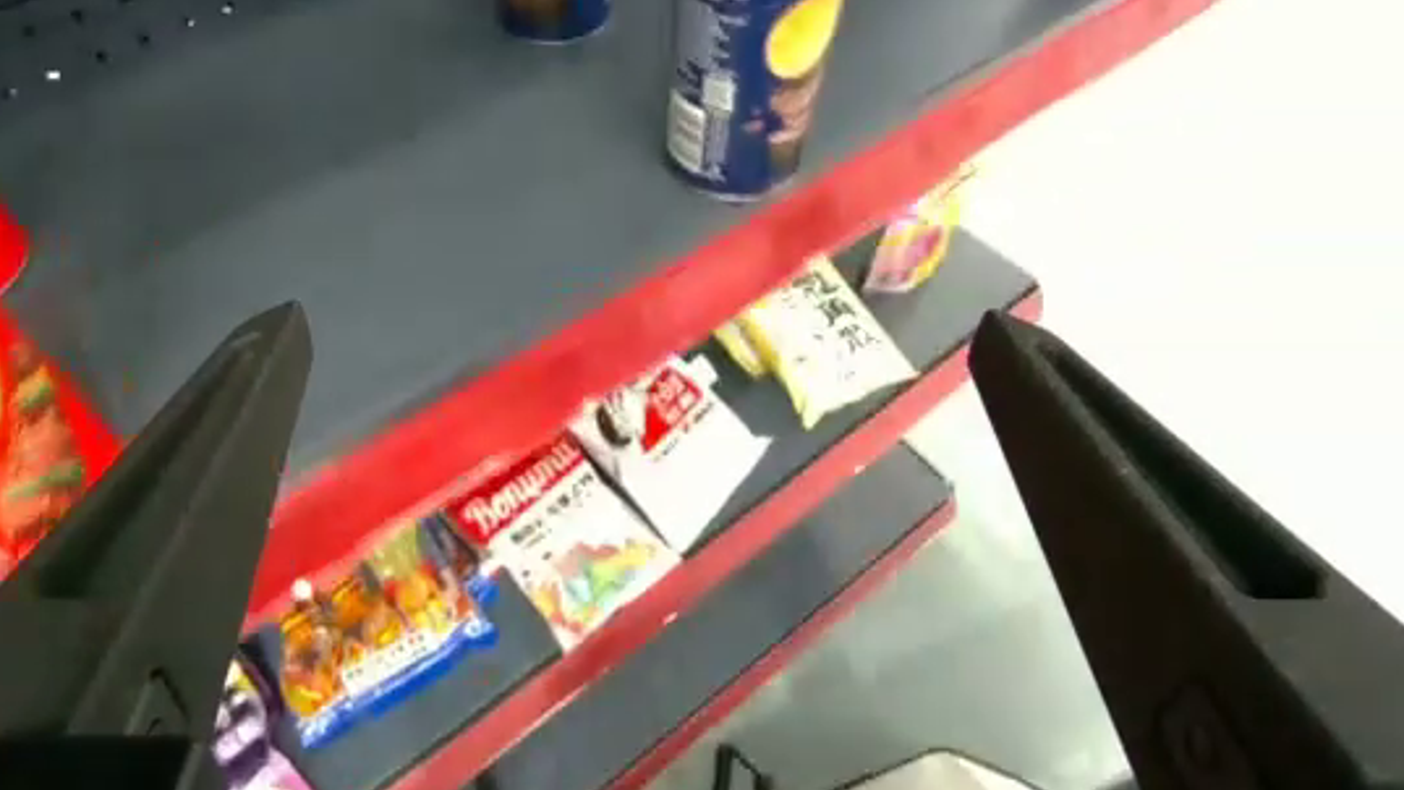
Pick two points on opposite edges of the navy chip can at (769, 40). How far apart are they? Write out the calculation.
Physical span ≈ 6.0 cm
Edges: (679, 29), (827, 47)
Apparent span = sqrt((827 - 679)^2 + (47 - 29)^2) = 149 px
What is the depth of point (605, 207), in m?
0.382
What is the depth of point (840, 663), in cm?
112.8
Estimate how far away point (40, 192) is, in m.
0.404
